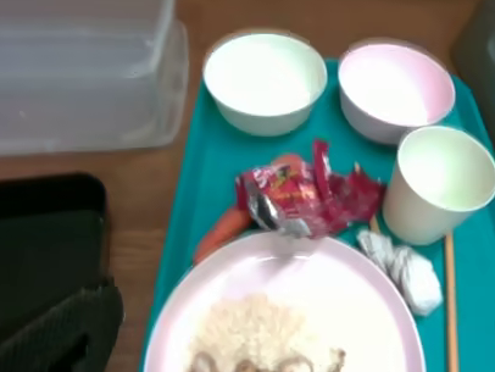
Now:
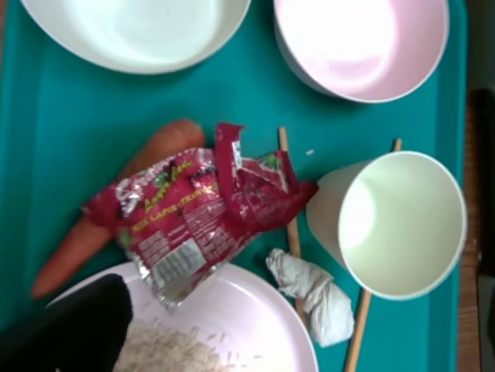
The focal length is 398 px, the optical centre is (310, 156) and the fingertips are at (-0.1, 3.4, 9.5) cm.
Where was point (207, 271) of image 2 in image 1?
[314, 237]
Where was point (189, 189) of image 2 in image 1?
[297, 188]
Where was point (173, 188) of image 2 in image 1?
[288, 183]
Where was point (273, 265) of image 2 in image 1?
[362, 240]
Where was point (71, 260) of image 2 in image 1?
[221, 233]
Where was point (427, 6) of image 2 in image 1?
[435, 77]
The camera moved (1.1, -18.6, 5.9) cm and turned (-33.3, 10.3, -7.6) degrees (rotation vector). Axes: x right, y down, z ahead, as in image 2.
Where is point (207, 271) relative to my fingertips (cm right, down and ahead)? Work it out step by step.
In image 1: (314, 237)
Lens distortion: small
With the camera's turn undone = (314, 237) rotated by (33.3, -10.3, 7.6) degrees = (243, -9)
Shift in y = -9 − 271 = -280 px
Pixels from centre = -9 − 156 = -165 px
Depth = (focal length × move down − pixels from centre × move ahead) / shift = (398 × (-18.6) − (-165) × 5.9) / (-280) = (-7402.8 − (-973.5)) / (-280) = -6429.3 / (-280) = 23.0 cm
Right of the camera = (x − centre x) × depth / focal length = (207 − 310) × 23.0 / 398 = -6.0 cm
Down from the camera = (y − centre y) × depth / focal length = (271 − 156) × 23.0 / 398 = 6.6 cm
From the fingertips = (right, down, depth) − fingertips = (-6.0, 6.6, 23.0) − (-0.1, 3.4, 9.5) = (-5.9, 3.2, 13.5) cm
Between the fingers? no
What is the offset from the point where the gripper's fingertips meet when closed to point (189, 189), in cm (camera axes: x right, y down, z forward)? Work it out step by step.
In image 1: (297, 188)
Lens distortion: small
With the camera's turn undone = (297, 188) rotated by (33.3, -10.3, 7.6) degrees = (228, -72)
Shift in y = -72 − 189 = -261 px
Pixels from centre = -72 − 156 = -228 px
Depth = (focal length × move down − pixels from centre × move ahead) / shift = (398 × (-18.6) − (-228) × 5.9) / (-261) = (-7402.8 − (-1345.2)) / (-261) = -6057.6 / (-261) = 23.2 cm
Right of the camera = (x − centre x) × depth / focal length = (189 − 310) × 23.2 / 398 = -7.1 cm
Down from the camera = (y − centre y) × depth / focal length = (189 − 156) × 23.2 / 398 = 1.9 cm
From the fingertips = (right, down, depth) − fingertips = (-7.1, 1.9, 23.2) − (-0.1, 3.4, 9.5) = (-7.0, -1.5, 13.7) cm
Between the fingers? no
